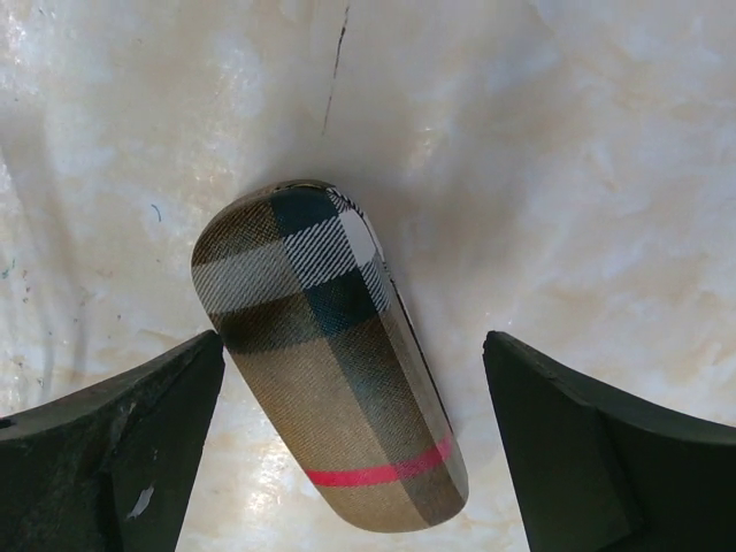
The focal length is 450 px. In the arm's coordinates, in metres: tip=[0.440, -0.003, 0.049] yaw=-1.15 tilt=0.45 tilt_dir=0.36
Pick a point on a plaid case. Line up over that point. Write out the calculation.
Plaid case: pixel (294, 286)
Spot straight below the gripper: (356, 340)
Offset right in the image ~ -0.019 m
Offset up in the image ~ 0.022 m
Image right, in the arm's axes = (cos(yaw), sin(yaw)) = (cos(-1.15), sin(-1.15)) = (0.408, -0.913)
Image up, in the arm's axes = (-sin(yaw), cos(yaw)) = (0.913, 0.408)
Move = offset right * image right + offset up * image up = -0.019 * (0.408, -0.913) + 0.022 * (0.913, 0.408) = (0.012, 0.026) m
Target = tip + move = (0.440, -0.003) + (0.012, 0.026) = (0.452, 0.023) m
Distance to move = sqrt(0.012**2 + 0.026**2) = 0.029 m
Lined up before moving (within 0.02 m)? 0.029 >= 0.02, so no
